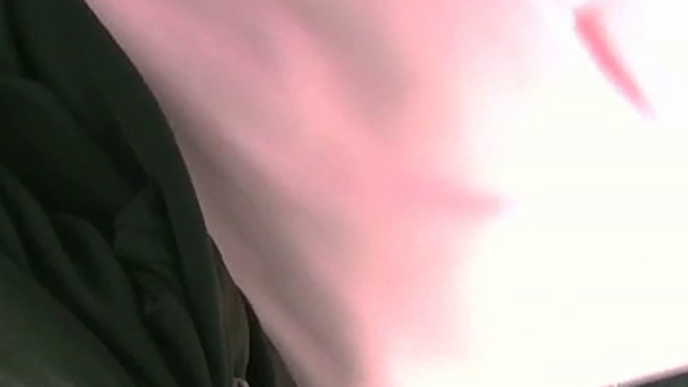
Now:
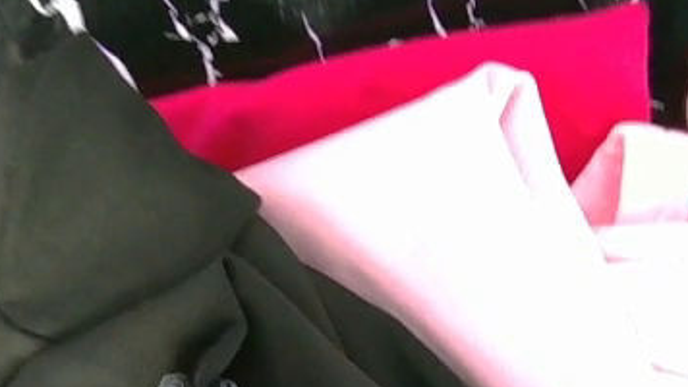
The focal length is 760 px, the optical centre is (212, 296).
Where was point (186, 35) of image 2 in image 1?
out of view
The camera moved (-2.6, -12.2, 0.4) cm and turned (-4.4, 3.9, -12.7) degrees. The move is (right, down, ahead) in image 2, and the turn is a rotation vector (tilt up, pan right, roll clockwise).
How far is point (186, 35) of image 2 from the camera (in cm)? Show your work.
Match in image 1: out of view, so can't triangulate
Depth ≈ 22.3 cm
